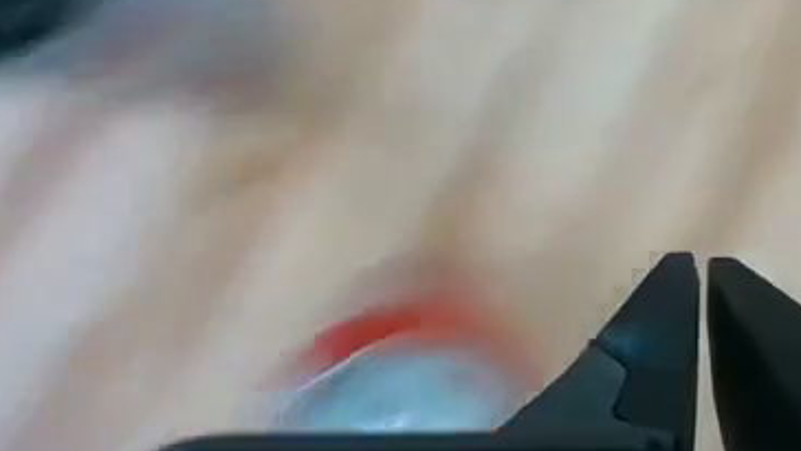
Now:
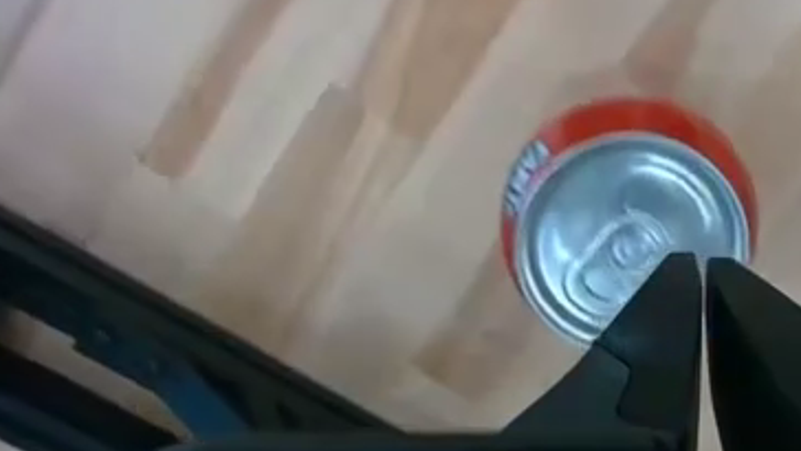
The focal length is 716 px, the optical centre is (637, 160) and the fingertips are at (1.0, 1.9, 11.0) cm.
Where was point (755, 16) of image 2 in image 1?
[530, 194]
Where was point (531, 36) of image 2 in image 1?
[301, 237]
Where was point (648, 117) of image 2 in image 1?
[424, 313]
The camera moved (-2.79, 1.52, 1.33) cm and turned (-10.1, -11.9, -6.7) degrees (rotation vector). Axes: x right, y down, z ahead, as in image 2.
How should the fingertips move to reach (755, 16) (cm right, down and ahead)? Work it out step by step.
In image 1: (530, 194)
Lens distortion: small
With the camera's turn undone = (530, 194) rotated by (10.1, 11.9, 6.7) degrees = (684, 63)
Parallax in x = 684 - 755 = -71 px
Pixels from centre = 684 - 637 = 47 px
Depth = (focal length × move right - pixels from centre × move ahead) / parallax = (716 × (-2.79) - 47 × 1.33) / (-71) = (-1997.64 - 62.51) / (-71) = -2060.15 / (-71) = 29.0 cm
Right of the camera = (x - centre x) × depth / focal length = (755 - 637) × 29.0 / 716 = 4.8 cm
Down from the camera = (y - centre y) × depth / focal length = (16 - 160) × 29.0 / 716 = -5.8 cm
From the fingertips = (right, down, depth) - fingertips = (4.8, -5.8, 29.0) - (1.0, 1.9, 11.0) = (3.8, -7.7, 18.0) cm
Between the fingers? no
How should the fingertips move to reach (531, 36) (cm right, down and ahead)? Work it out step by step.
In image 1: (301, 237)
Lens distortion: small
With the camera's turn undone = (301, 237) rotated by (10.1, 11.9, 6.7) degrees = (469, 81)
Parallax in x = 469 - 531 = -62 px
Pixels from centre = 469 - 637 = -168 px
Depth = (focal length × move right - pixels from centre × move ahead) / parallax = (716 × (-2.79) - (-168) × 1.33) / (-62) = (-1997.64 - (-223.44)) / (-62) = -1774.2 / (-62) = 28.6 cm
Right of the camera = (x - centre x) × depth / focal length = (531 - 637) × 28.6 / 716 = -4.2 cm
Down from the camera = (y - centre y) × depth / focal length = (36 - 160) × 28.6 / 716 = -5.0 cm
From the fingertips = (right, down, depth) - fingertips = (-4.2, -5.0, 28.6) - (1.0, 1.9, 11.0) = (-5.2, -6.9, 17.6) cm
Between the fingers? no
